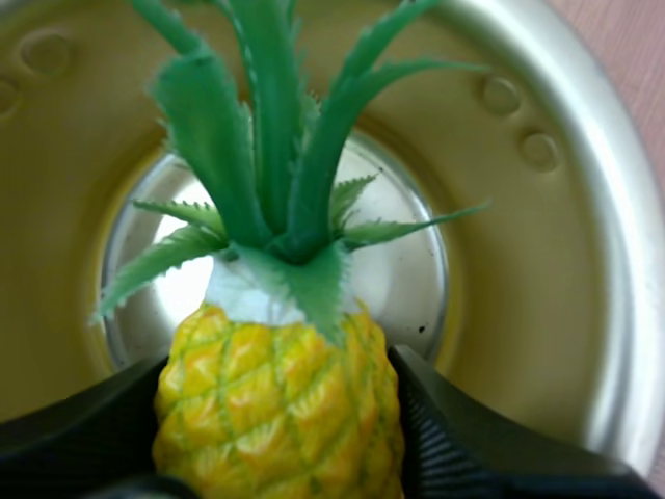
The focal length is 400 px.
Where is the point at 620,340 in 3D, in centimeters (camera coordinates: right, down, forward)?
(5.6, 1.7, 7.8)

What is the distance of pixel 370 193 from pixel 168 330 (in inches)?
3.32

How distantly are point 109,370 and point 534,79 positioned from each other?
0.481ft

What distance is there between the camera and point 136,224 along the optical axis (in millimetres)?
135

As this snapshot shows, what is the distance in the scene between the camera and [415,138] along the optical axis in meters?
0.12

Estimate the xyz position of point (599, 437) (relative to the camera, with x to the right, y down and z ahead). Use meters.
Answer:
(0.051, 0.036, 0.078)

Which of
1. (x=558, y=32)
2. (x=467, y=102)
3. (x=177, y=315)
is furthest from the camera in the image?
(x=177, y=315)

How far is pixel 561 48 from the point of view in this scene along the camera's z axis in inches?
2.85

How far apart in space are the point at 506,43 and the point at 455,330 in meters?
0.09

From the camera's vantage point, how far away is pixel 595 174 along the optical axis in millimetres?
77

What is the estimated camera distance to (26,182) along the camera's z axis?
103mm

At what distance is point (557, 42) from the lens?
72 mm

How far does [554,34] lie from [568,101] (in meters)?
0.01

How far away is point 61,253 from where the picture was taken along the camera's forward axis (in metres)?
0.12

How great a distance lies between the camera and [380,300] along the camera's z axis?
142mm

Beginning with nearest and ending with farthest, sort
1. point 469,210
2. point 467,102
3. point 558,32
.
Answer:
point 558,32
point 467,102
point 469,210

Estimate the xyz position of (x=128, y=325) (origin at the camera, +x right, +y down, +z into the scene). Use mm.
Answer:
(-71, 25, 138)

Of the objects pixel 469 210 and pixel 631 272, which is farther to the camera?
pixel 469 210

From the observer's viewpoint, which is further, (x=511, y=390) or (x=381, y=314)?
(x=381, y=314)

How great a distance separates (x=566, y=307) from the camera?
3.64 inches

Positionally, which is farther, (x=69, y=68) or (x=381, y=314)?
(x=381, y=314)

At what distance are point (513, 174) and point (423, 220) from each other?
0.142 ft
